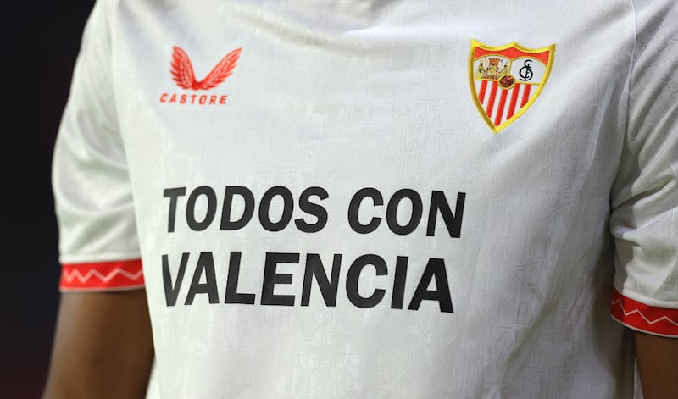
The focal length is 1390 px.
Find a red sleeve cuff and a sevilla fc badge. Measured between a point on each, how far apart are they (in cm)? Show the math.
Red sleeve cuff: pixel (102, 275), depth ~ 138.8 cm
Sevilla fc badge: pixel (507, 80), depth ~ 121.9 cm
Offset across the image ~ 42.5 cm
Depth offset = 138.8 - 121.9 = 16.9 cm
Straight-line distance = sqrt(offset across the image**2 + depth offset**2) = sqrt(42.5**2 + 16.9**2) = 45.7 cm
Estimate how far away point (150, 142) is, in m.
1.302
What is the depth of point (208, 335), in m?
1.238
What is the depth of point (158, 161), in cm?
129.2
